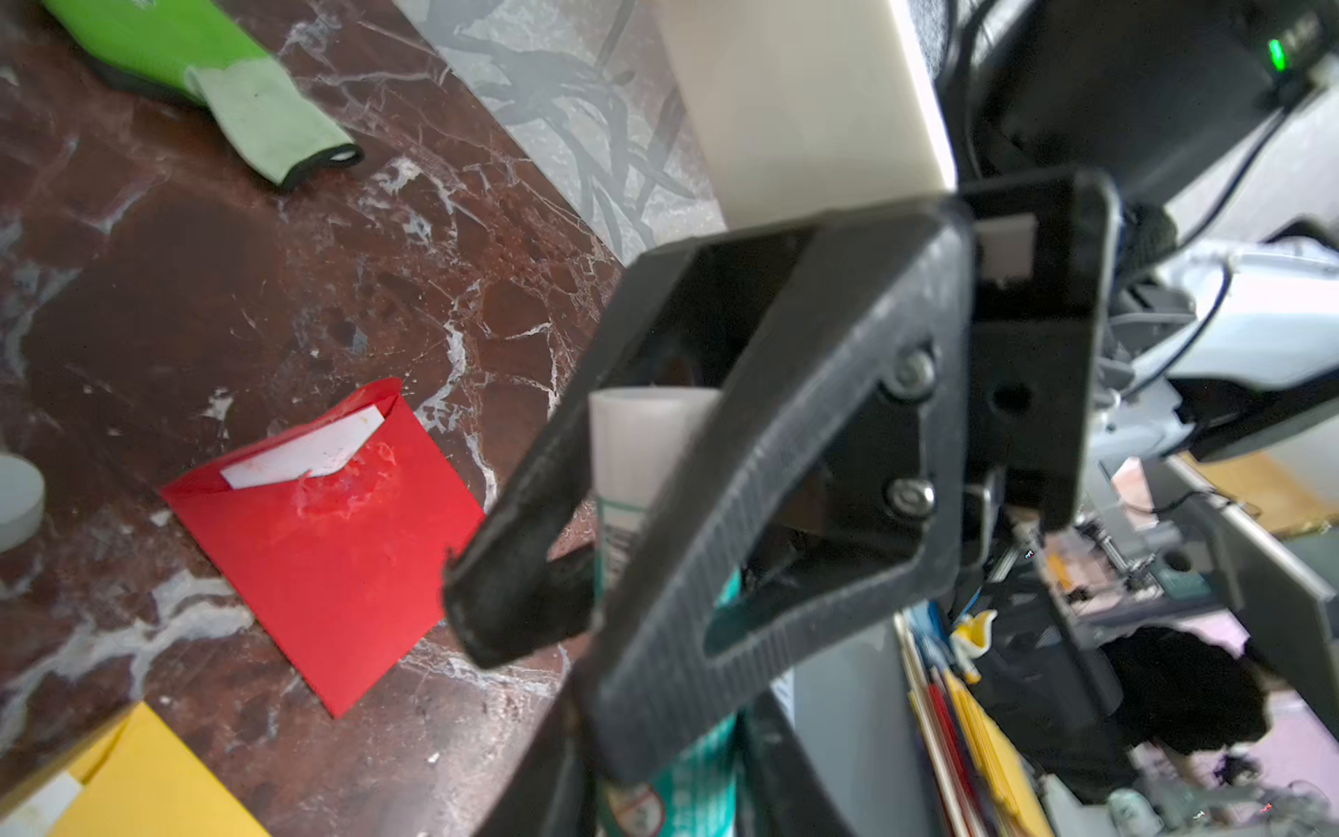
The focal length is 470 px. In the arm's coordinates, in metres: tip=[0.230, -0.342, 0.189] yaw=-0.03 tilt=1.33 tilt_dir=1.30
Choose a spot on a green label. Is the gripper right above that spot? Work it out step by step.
Green label: at (709, 779)
Going straight down, the gripper lands at: (667, 681)
Offset right in the image: about -0.007 m, ignoring height (the point only appears right of the landing spot because of the viewpoint)
Offset up in the image: about -0.018 m
Image right, in the arm's axes = (cos(yaw), sin(yaw)) = (cos(-0.03), sin(-0.03)) = (1.000, -0.030)
Image up, in the arm's axes = (-sin(yaw), cos(yaw)) = (0.030, 1.000)
Move = offset right * image right + offset up * image up = -0.007 * (1.000, -0.030) + (-0.018) * (0.030, 1.000) = (-0.008, -0.018) m
New position = tip + move = (0.230, -0.342) + (-0.008, -0.018) = (0.222, -0.360) m
Length of the move = sqrt((-0.008)^2 + (-0.018)^2) = 0.01970 m
Lined up (within 0.02 m)? 0.01970 < 0.02, so yes
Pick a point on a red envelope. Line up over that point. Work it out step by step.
Red envelope: at (326, 552)
Going straight down, the gripper lands at: (667, 681)
Offset right in the image: about -0.047 m
Offset up in the image: about 0.077 m
Image right, in the arm's axes = (cos(yaw), sin(yaw)) = (cos(-0.03), sin(-0.03)) = (1.000, -0.030)
Image up, in the arm's axes = (-sin(yaw), cos(yaw)) = (0.030, 1.000)
Move = offset right * image right + offset up * image up = -0.047 * (1.000, -0.030) + 0.077 * (0.030, 1.000) = (-0.045, 0.078) m
New position = tip + move = (0.230, -0.342) + (-0.045, 0.078) = (0.185, -0.264) m
Length of the move = sqrt((-0.045)^2 + 0.078^2) = 0.090 m
Lined up to begin with (within 0.02 m)? 0.090 >= 0.02, so no
